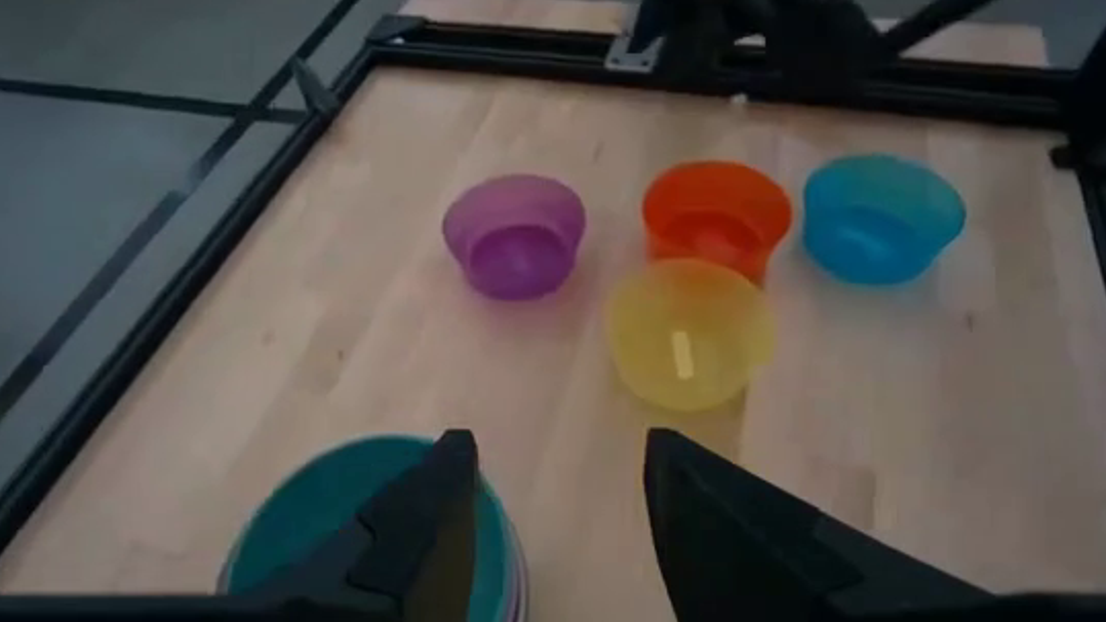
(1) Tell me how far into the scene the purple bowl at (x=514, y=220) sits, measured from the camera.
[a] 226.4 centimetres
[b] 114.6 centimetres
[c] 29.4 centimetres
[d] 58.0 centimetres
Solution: [d] 58.0 centimetres
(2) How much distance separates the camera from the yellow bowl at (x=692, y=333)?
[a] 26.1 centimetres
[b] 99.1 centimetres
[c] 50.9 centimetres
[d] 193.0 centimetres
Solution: [c] 50.9 centimetres
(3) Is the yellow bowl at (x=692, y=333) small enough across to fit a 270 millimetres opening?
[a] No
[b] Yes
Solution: [b] Yes
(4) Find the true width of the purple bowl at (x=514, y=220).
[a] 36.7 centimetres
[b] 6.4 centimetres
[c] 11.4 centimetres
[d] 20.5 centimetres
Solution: [c] 11.4 centimetres
